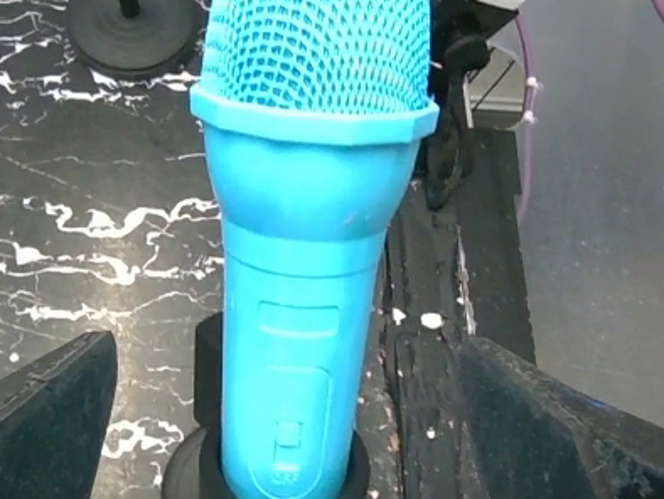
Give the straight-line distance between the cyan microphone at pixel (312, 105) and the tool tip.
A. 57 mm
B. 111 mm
A

